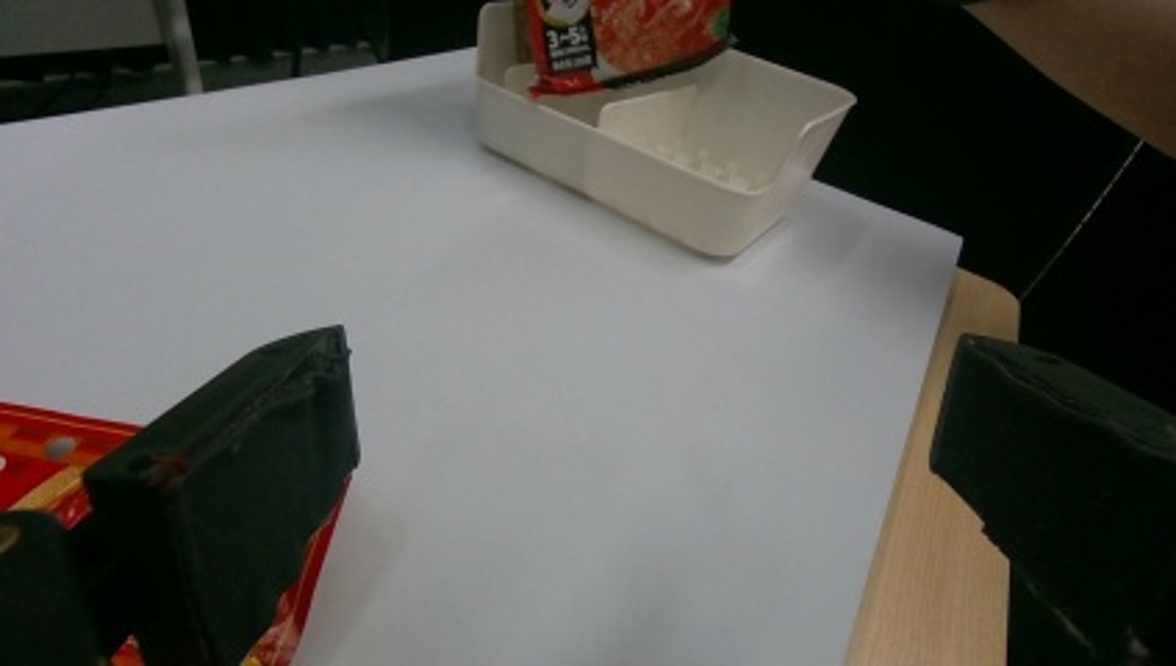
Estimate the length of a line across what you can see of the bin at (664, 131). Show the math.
Actual size: about 23.5 cm
Edge pixels: (479, 72), (805, 181)
Apparent size = sqrt((805 - 479)^2 + (181 - 72)^2) = 344 px
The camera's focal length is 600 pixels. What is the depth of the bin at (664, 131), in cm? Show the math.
Depth = focal length * actual size / apparent size = 600 * 23.5 / 344 = 41.0 cm
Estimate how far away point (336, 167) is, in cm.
37.7
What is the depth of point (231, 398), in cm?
6.8
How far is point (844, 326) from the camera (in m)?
0.35
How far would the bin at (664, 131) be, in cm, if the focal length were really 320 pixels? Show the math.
Depth = focal length * actual size / apparent size = 320 * 23.5 / 344 = 21.9 cm
